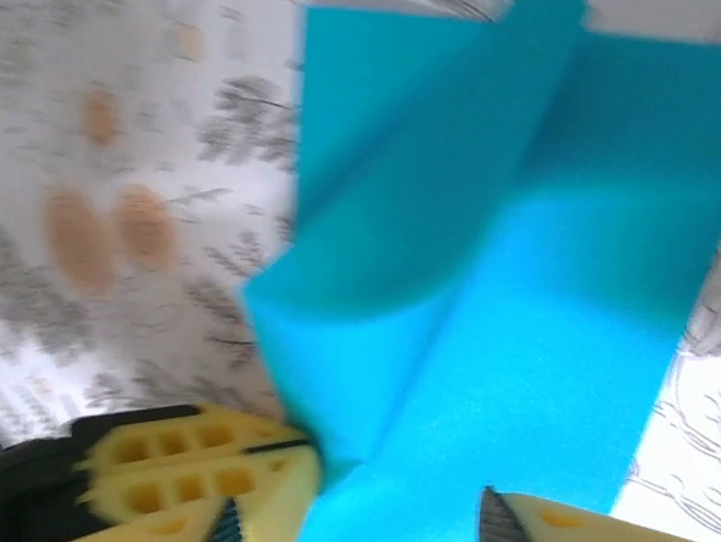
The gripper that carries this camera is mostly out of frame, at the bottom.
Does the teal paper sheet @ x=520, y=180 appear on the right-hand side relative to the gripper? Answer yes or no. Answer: Yes
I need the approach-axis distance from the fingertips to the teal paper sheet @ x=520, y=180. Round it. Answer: Ignoring sideways offset, the teal paper sheet @ x=520, y=180 is ahead of the fingertips along the gripper's axis by 4 cm.
